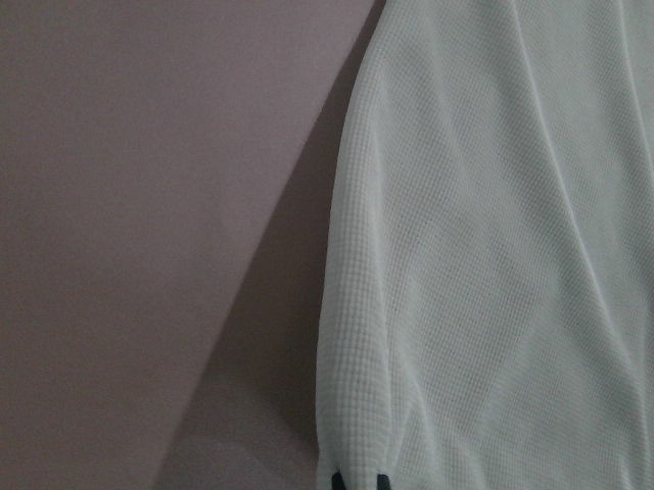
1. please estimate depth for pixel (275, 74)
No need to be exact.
about 20 centimetres
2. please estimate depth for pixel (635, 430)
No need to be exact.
about 27 centimetres
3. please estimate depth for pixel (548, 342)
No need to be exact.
about 24 centimetres
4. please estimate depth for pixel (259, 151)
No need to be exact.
about 19 centimetres
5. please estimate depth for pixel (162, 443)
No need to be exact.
about 17 centimetres
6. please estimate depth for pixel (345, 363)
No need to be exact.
about 15 centimetres
